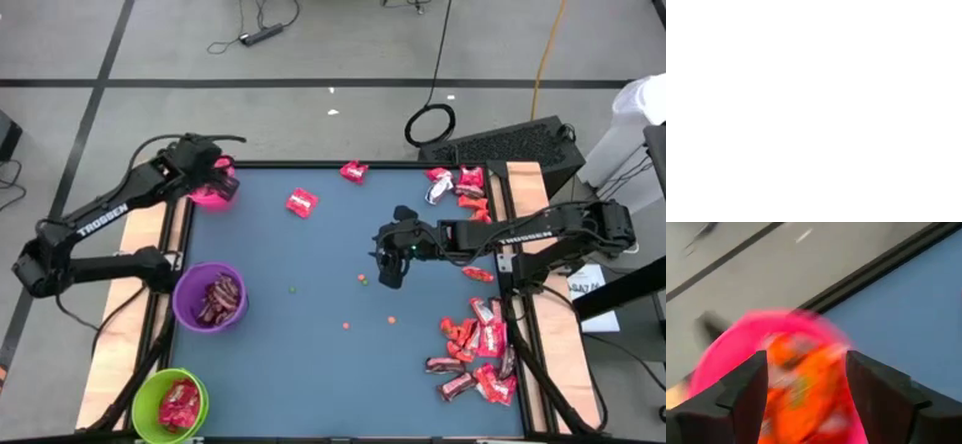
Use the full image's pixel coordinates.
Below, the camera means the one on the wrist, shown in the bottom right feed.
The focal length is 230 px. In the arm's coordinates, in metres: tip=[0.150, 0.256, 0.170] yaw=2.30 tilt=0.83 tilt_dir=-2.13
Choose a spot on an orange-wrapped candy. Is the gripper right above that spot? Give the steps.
Orange-wrapped candy: at (802, 387)
Where the gripper would land: (827, 388)
Gap right in the picture ≈ -0.019 m
Gap up in the picture ≈ 0.002 m
Picture right, in the arm's axes = (cos(yaw), sin(yaw)) = (cos(2.30), sin(2.30)) = (-0.666, 0.746)
Picture up, in the arm's axes = (-sin(yaw), cos(yaw)) = (-0.746, -0.666)
Move = gap right × picture right + gap up × picture up = -0.019 × (-0.666, 0.746) + 0.002 × (-0.746, -0.666) = (0.011, -0.016) m
Goal = tip + move = (0.150, 0.256) + (0.011, -0.016) = (0.161, 0.240) m
Length of the move = √(0.011² + (-0.016)²) = 0.019 m
Lined up (within 0.02 m)? 0.019 < 0.02, so yes
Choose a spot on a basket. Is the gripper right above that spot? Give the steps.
Basket: at (724, 347)
Where the gripper would land: (827, 388)
Gap right in the picture ≈ -0.089 m
Gap up in the picture ≈ 0.041 m
Picture right, in the arm's axes = (cos(yaw), sin(yaw)) = (cos(2.30), sin(2.30)) = (-0.666, 0.746)
Picture up, in the arm's axes = (-sin(yaw), cos(yaw)) = (-0.746, -0.666)
Move = gap right × picture right + gap up × picture up = -0.089 × (-0.666, 0.746) + 0.041 × (-0.746, -0.666) = (0.029, -0.094) m
Goal = tip + move = (0.150, 0.256) + (0.029, -0.094) = (0.179, 0.162) m
Length of the move = √(0.029² + (-0.094)²) = 0.098 m
Lined up (within 0.02 m)? 0.098 ≥ 0.02, so no
